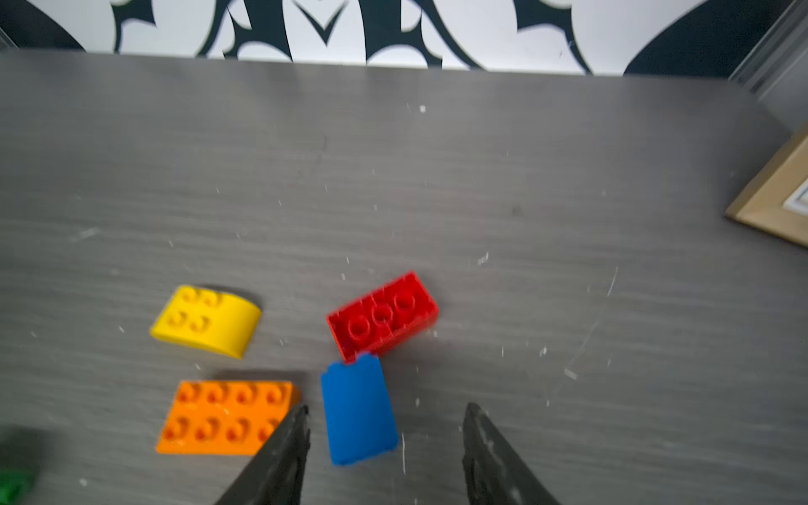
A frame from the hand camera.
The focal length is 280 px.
**Question:** width of the blue plastic brick at 363,434 (inches)? Reply in plain English.
**Answer:** The real width of the blue plastic brick at 363,434 is roughly 1.2 inches.

**Question:** How far does the camera sit from the blue plastic brick at 363,434 (inches)? Reply in plain English.
**Answer:** The distance from the camera to the blue plastic brick at 363,434 is 4.9 inches.

**Question:** Looking at this photo, what's the depth of the orange brick at 225,418 (inches)? Reply in plain English.
**Answer:** The orange brick at 225,418 has a depth from the camera of 5.5 inches.

